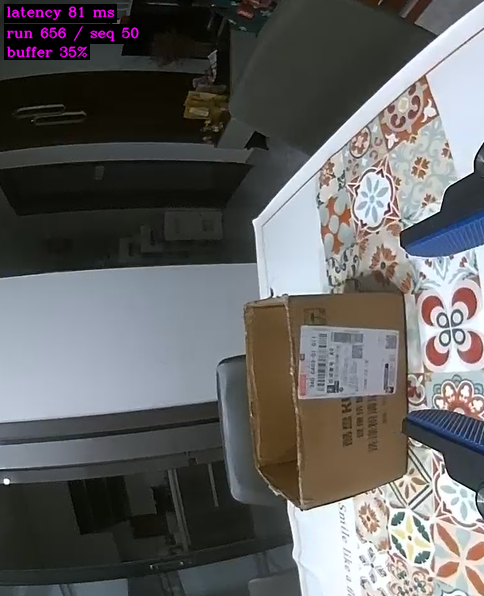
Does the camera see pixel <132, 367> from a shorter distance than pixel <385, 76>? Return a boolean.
false

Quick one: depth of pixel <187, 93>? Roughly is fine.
~2.6 meters

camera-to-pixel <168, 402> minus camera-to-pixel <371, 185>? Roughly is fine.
~1.1 meters

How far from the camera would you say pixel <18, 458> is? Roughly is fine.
~1.5 meters

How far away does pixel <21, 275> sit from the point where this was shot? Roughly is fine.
~1.5 meters

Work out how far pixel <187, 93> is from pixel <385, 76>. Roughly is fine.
~2.6 meters

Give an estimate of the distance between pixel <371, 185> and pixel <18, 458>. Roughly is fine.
~1.8 meters

